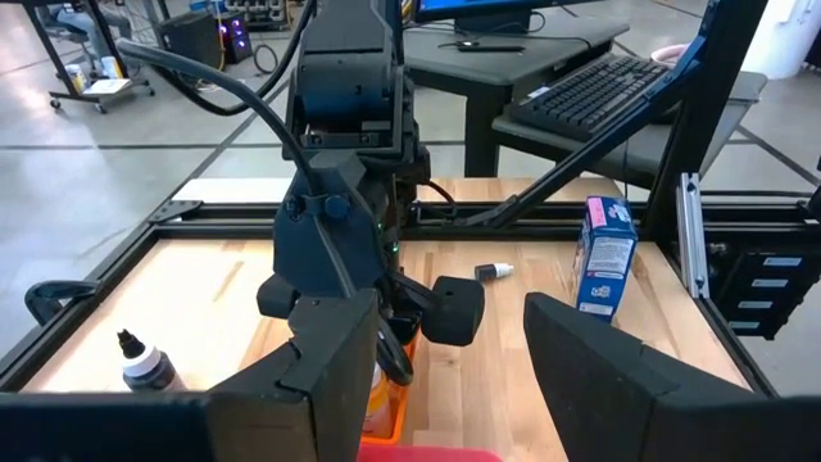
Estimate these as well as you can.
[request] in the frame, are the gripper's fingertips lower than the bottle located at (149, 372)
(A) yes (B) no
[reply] B
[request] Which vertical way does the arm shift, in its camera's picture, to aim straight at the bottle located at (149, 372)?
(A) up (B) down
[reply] B
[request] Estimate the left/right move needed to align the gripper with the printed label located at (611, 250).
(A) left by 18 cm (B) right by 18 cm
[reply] B
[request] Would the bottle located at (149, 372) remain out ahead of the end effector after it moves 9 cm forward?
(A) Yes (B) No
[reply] A
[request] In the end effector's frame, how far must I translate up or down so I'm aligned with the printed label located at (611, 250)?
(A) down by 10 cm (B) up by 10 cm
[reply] A
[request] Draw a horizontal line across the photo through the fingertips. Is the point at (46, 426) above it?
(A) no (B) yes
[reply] A
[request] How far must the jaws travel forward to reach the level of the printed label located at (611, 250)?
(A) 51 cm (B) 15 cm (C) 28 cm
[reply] C
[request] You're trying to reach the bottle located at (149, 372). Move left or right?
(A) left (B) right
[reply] A
